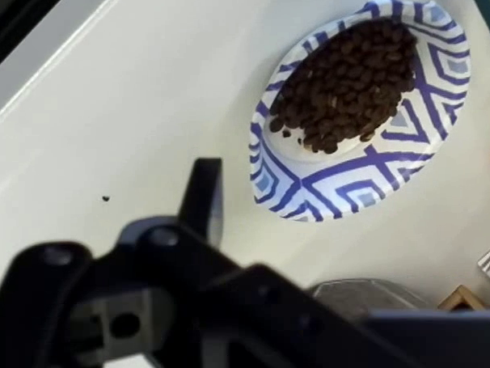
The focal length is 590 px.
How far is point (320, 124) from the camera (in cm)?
35.8
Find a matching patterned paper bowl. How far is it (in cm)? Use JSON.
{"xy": [313, 186], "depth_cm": 37.0}
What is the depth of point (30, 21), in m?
0.306
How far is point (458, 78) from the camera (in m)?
0.351
